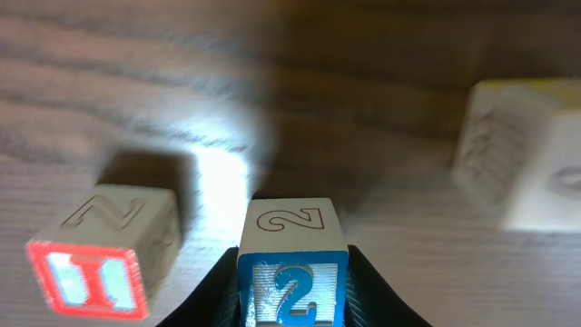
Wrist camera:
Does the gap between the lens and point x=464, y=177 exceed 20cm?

nope

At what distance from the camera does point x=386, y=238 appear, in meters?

roughly 0.110m

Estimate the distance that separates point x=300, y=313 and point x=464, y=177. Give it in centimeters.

roughly 6.3cm

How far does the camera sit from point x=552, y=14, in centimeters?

roughly 7.6cm

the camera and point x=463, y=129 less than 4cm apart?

nope

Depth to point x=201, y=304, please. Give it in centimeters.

roughly 6.2cm

